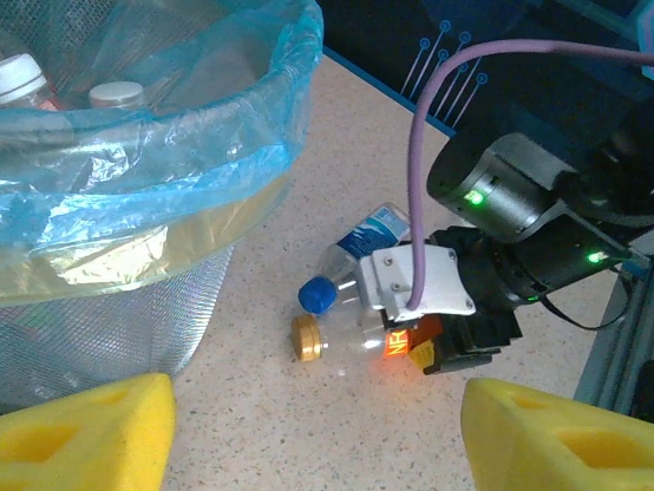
**Work out which of the surface at (501, 37) and the surface at (315, 407) is closer to the camera.
a: the surface at (315, 407) b: the surface at (501, 37)**
a

**Work out which of the surface at (626, 119) and the surface at (231, 154) is closer to the camera.
a: the surface at (626, 119) b: the surface at (231, 154)**
b

**Work out which of the surface at (413, 475) and the surface at (594, 217) is closer to the camera.
a: the surface at (413, 475) b: the surface at (594, 217)**
b

**Estimate the camera's range to the surface at (265, 130).
a: 10.1 inches b: 4.7 inches c: 14.9 inches d: 6.9 inches**
d

